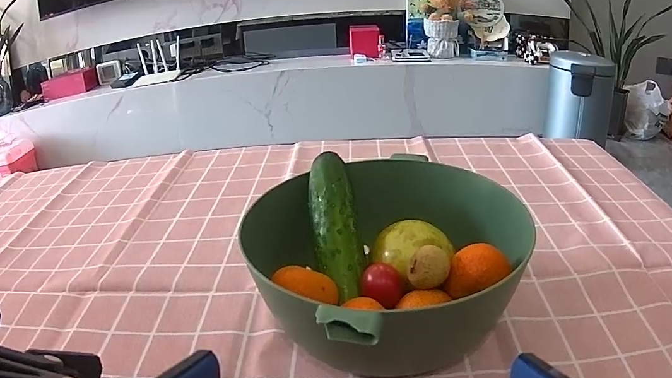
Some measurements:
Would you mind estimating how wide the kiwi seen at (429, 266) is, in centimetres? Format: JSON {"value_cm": 2.5}
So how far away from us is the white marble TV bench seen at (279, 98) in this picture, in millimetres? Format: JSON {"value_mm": 1701}
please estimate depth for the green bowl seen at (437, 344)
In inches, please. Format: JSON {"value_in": 9.9}
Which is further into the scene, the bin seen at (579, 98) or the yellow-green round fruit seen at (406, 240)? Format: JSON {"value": "bin"}
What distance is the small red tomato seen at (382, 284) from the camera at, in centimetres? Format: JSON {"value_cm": 29.8}
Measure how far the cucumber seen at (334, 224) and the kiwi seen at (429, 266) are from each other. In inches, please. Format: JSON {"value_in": 3.1}
